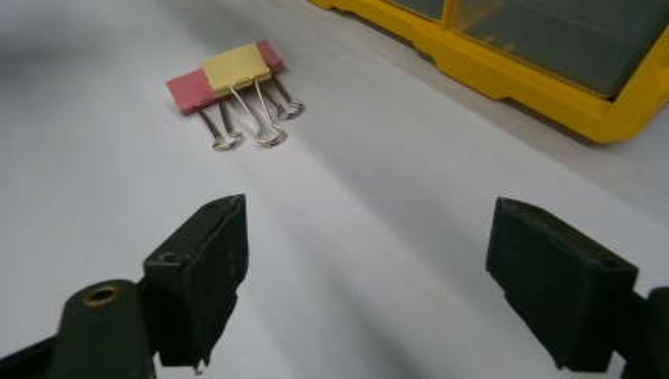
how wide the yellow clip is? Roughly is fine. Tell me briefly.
Somewhere near 27 millimeters.
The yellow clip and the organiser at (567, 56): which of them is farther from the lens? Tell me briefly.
Probably the yellow clip.
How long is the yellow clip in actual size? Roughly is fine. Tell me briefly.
around 41 millimeters
